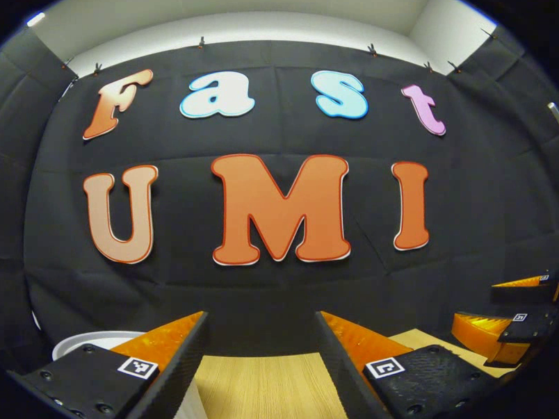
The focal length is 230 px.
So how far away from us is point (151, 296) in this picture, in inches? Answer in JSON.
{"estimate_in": 12.2}
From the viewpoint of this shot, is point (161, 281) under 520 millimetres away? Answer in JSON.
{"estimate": true}
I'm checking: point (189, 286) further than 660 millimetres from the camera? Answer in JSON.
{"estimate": false}
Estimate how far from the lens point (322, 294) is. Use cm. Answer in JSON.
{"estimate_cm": 34.3}
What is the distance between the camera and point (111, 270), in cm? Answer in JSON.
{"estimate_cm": 30.5}
